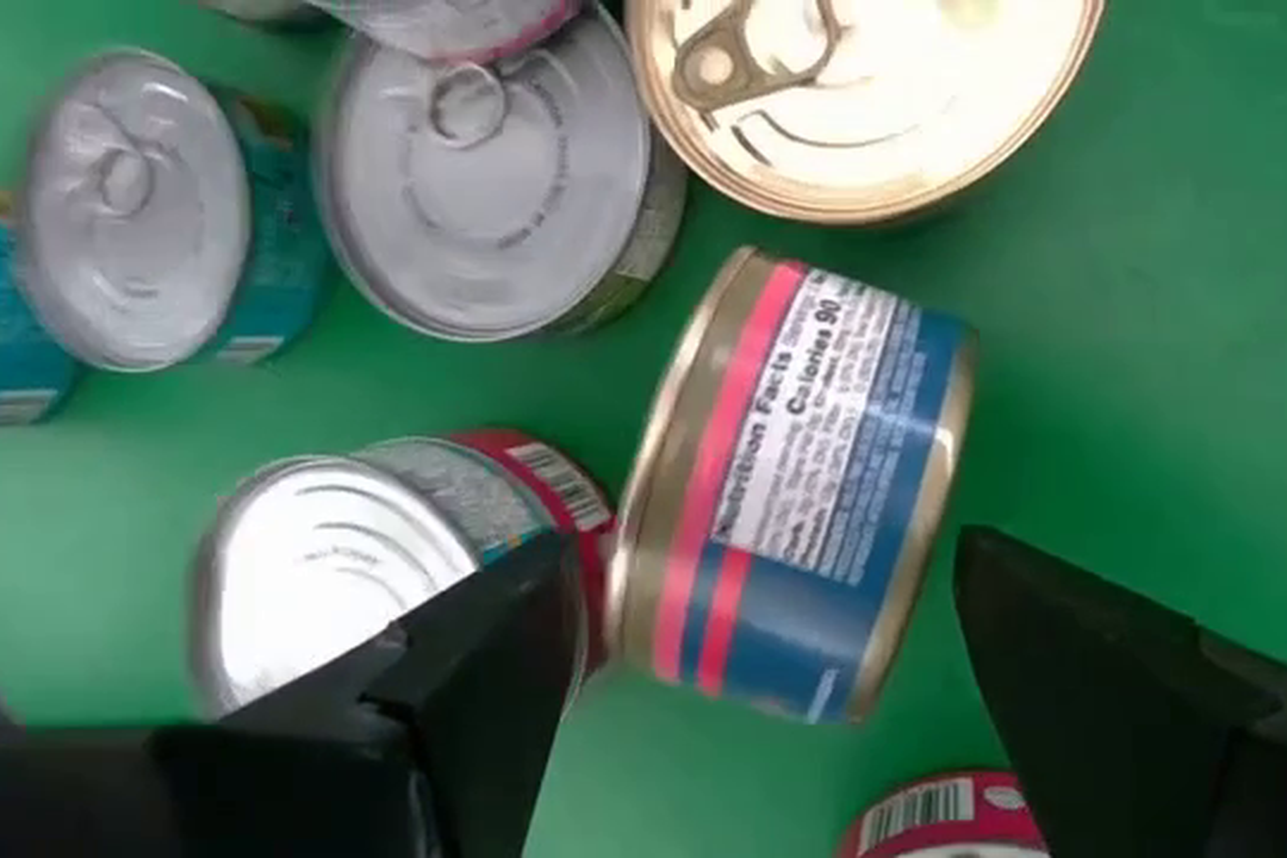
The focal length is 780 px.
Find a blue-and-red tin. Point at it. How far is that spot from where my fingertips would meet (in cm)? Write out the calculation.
Where the fingertips would meet: at (784, 557), depth ≈ 10.9 cm
Blue-and-red tin: at (790, 487), depth ≈ 10.0 cm
Forward = object depth − fingertip depth = 10.0 − 10.9 = -0.9 cm
Right of the fingertips ≈ 0.0 cm
Down from the fingertips ≈ -1.1 cm
Distance = √(forward² + right² + down²) = √((-0.9)² + 0.0² + (-1.1)²) = 1.4 cm
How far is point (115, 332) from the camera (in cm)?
21.5
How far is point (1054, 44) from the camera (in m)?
0.126
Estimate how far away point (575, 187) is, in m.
0.169
